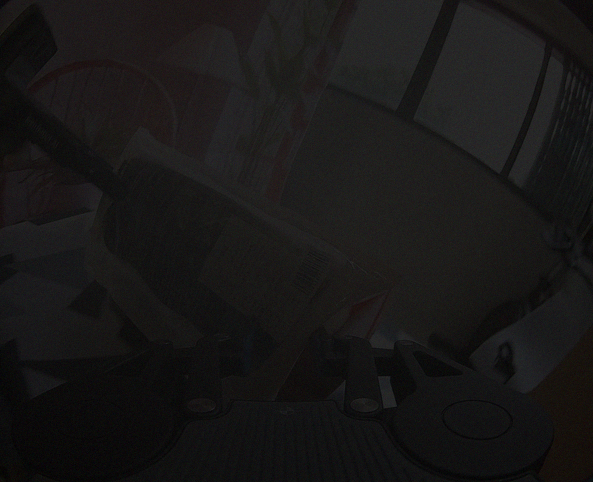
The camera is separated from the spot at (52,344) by 24.2 centimeters.
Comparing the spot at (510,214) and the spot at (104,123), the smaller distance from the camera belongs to the spot at (104,123).
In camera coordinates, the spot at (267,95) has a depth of 69.4 centimeters.
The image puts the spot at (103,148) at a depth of 44.4 centimeters.
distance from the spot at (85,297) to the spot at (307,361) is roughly 31.9 centimeters
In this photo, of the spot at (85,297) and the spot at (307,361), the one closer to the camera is the spot at (307,361).
